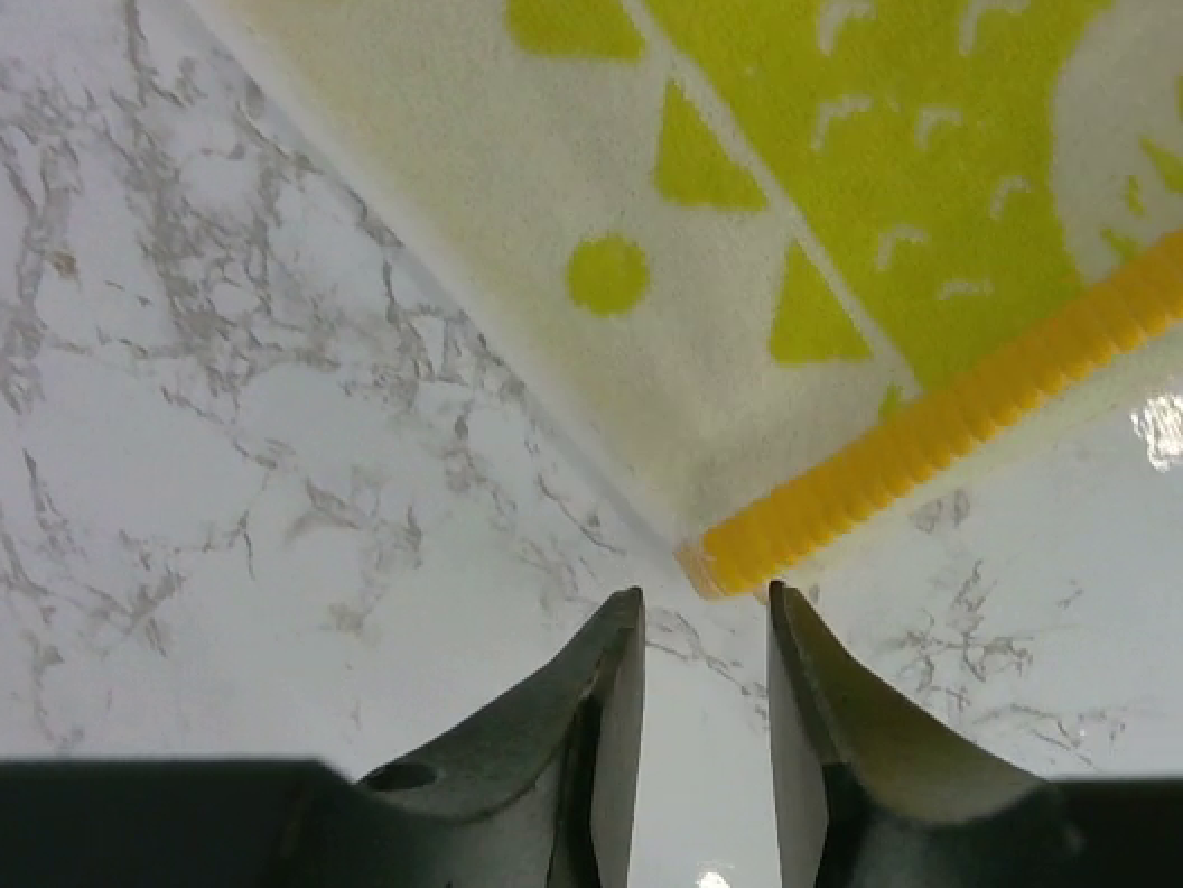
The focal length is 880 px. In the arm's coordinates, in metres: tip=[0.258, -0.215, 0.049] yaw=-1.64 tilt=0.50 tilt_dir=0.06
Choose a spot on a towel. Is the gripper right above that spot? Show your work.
Towel: pixel (792, 223)
Going straight down, the gripper lands at: (713, 541)
Gap right in the image ~ 0.014 m
Gap up in the image ~ 0.060 m
Image right, in the arm's axes = (cos(yaw), sin(yaw)) = (cos(-1.64), sin(-1.64)) = (-0.069, -0.998)
Image up, in the arm's axes = (-sin(yaw), cos(yaw)) = (0.998, -0.069)
Move = gap right * image right + gap up * image up = 0.014 * (-0.069, -0.998) + 0.060 * (0.998, -0.069) = (0.059, -0.018) m
Target = tip + move = (0.258, -0.215) + (0.059, -0.018) = (0.317, -0.233) m
Length of the move = sqrt(0.059**2 + (-0.018)**2) = 0.062 m
Lined up (within 0.02 m)? 0.062 >= 0.02, so no
